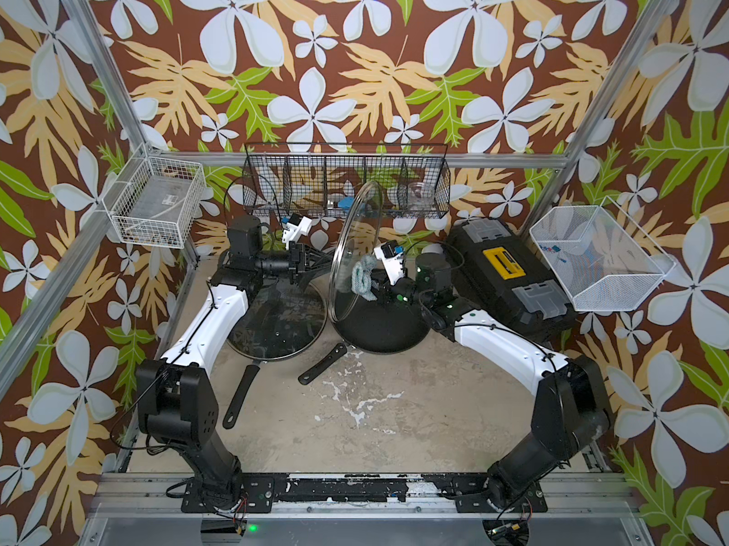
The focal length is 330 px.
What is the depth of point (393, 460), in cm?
80.7
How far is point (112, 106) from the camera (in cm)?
82.2
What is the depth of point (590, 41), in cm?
75.1
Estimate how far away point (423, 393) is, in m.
0.917
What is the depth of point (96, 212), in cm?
74.7
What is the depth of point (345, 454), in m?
0.814
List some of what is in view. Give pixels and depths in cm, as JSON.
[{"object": "black base rail", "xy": [470, 492], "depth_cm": 75.5}, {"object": "black toolbox yellow latch", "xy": [520, 287], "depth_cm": 90.4}]
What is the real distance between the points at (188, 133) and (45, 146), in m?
0.354
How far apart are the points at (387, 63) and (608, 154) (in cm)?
59.3
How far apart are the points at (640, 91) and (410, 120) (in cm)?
50.6
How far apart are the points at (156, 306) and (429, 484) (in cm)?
90.6
